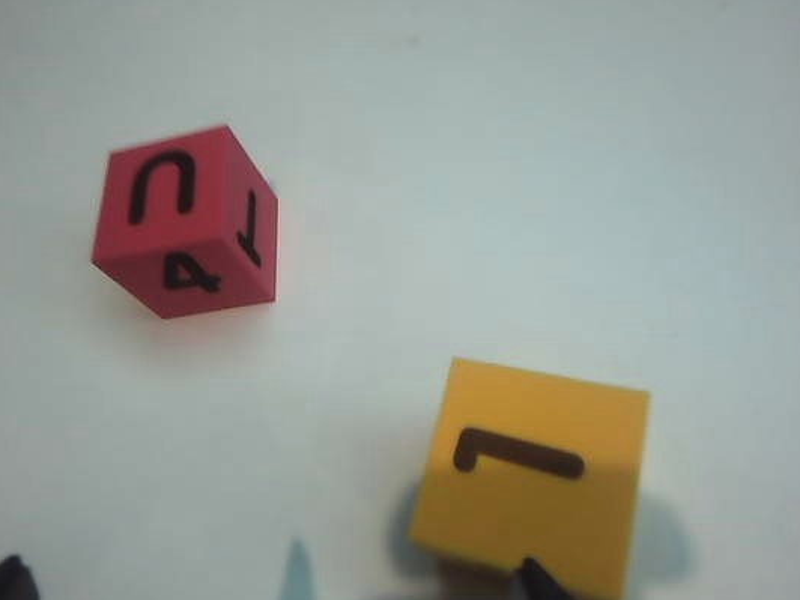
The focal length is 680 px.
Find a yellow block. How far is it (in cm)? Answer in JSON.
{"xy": [537, 483], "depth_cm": 16.9}
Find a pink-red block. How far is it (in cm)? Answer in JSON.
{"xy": [187, 217], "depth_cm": 24.1}
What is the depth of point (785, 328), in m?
0.215
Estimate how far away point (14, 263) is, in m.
0.330
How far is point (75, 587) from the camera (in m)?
0.248
